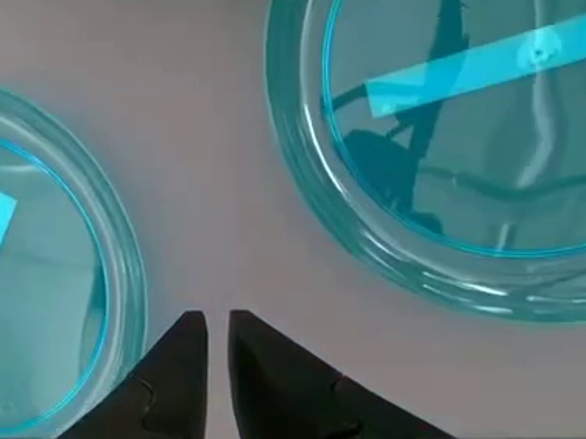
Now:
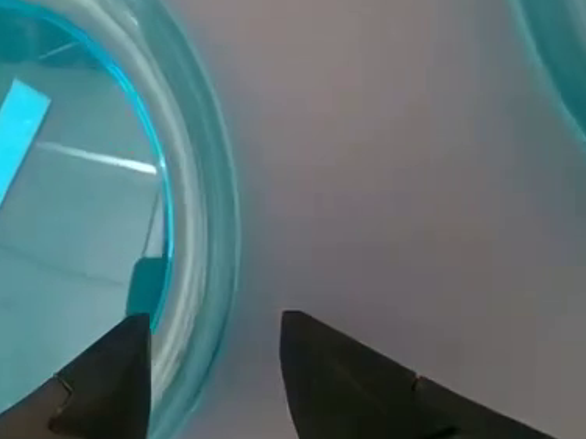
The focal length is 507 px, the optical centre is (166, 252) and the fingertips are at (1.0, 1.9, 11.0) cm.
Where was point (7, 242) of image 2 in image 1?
out of view
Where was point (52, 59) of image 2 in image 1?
[13, 172]
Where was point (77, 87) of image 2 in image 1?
[34, 191]
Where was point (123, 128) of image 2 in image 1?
[68, 219]
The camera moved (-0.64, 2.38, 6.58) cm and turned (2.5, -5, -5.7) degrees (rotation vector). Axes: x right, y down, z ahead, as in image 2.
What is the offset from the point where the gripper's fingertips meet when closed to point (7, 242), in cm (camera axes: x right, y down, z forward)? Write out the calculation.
Same point in image 1: out of view, so can't triangulate
Depth by eye: about 13.7 cm
Right of the camera = (x - centre x) * depth / focal length = (7 - 166) * 13.7 / 507 = -4.3 cm
Down from the camera = (y - centre y) * depth / focal length = (242 - 252) * 13.7 / 507 = -0.3 cm
Offset = (right, down, depth) - fingertips = (-4.3, -0.3, 13.7) - (1.0, 1.9, 11.0) = (-5.3, -2.2, 2.7) cm
Between the fingers? no
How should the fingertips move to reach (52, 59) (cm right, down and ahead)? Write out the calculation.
Same point in image 1: (13, 172)
Lens distortion: small
With the camera's turn undone = (13, 172) rotated by (-2.5, 5, 5.7) degrees = (68, 184)
Parallax in y = 184 - 59 = 125 px
Pixels from centre = 184 - 252 = -68 px
Depth = (focal length * move down - pixels from centre * move ahead) / parallax = (507 * 2.38 - (-68) * 6.58) / 125 = (1206.66 - (-447.44)) / 125 = 1654.1 / 125 = 13.2 cm
Right of the camera = (x - centre x) * depth / focal length = (52 - 166) * 13.2 / 507 = -3.0 cm
Down from the camera = (y - centre y) * depth / focal length = (59 - 252) * 13.2 / 507 = -5.0 cm
Offset = (right, down, depth) - fingertips = (-3.0, -5.0, 13.2) - (1.0, 1.9, 11.0) = (-4.0, -6.9, 2.2) cm
Between the fingers? no
